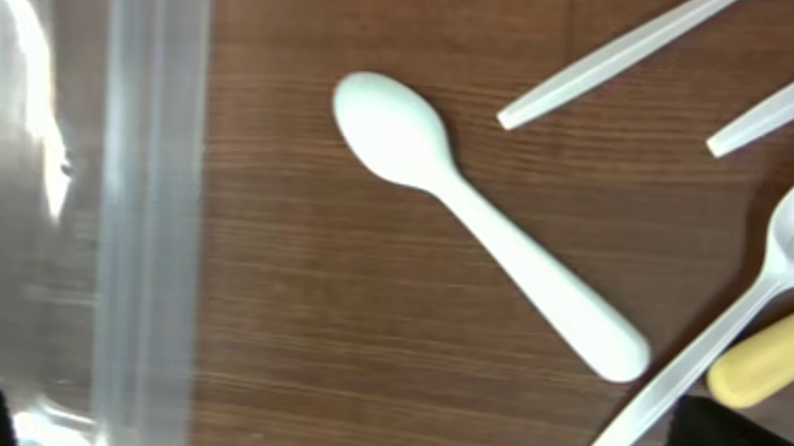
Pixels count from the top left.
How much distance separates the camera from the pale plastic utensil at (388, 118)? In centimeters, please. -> 26.8
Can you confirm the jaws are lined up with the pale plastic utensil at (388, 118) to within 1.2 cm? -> no
